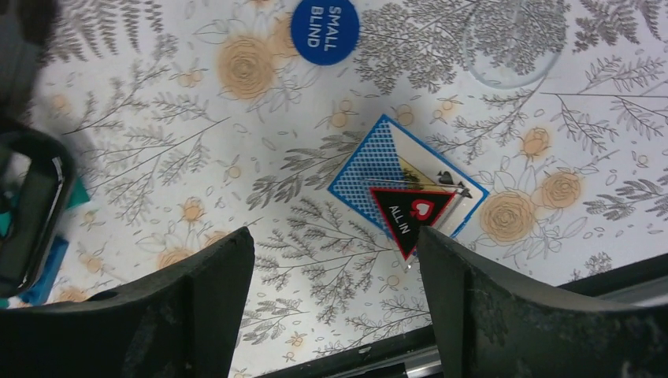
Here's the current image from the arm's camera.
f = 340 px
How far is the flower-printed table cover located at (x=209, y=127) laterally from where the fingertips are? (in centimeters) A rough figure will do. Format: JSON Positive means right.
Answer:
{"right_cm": -10}
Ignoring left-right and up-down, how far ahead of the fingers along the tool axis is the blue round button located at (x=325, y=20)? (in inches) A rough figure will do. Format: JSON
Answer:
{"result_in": 6}
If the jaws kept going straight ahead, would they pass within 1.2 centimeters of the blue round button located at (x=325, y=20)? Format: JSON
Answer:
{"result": false}
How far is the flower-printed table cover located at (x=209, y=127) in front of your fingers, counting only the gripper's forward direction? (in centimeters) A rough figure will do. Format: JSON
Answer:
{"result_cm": 12}
